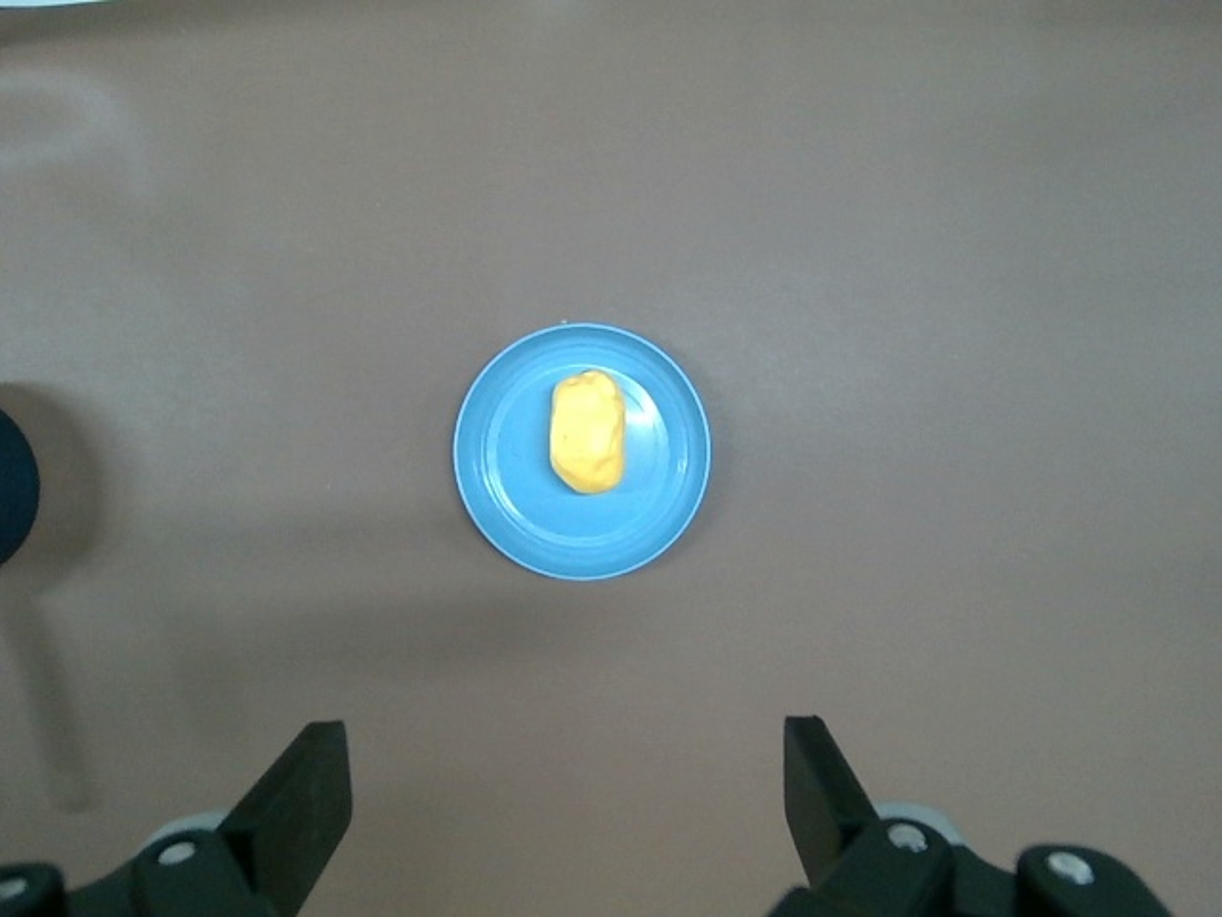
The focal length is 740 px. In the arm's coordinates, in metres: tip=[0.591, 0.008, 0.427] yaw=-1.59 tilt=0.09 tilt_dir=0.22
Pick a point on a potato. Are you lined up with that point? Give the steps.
Potato: pixel (589, 434)
Going straight down, the gripper lands at: (608, 520)
Offset right in the image ≈ -0.012 m
Offset up in the image ≈ 0.067 m
Image right, in the arm's axes = (cos(yaw), sin(yaw)) = (cos(-1.59), sin(-1.59)) = (-0.019, -1.000)
Image up, in the arm's axes = (-sin(yaw), cos(yaw)) = (1.000, -0.019)
Move = offset right * image right + offset up * image up = -0.012 * (-0.019, -1.000) + 0.067 * (1.000, -0.019) = (0.067, 0.011) m
Target = tip + move = (0.591, 0.008) + (0.067, 0.011) = (0.658, 0.019) m
Length of the move = sqrt(0.067^2 + 0.011^2) = 0.068 m
Lined up (within 0.02 m)? 0.068 >= 0.02, so no
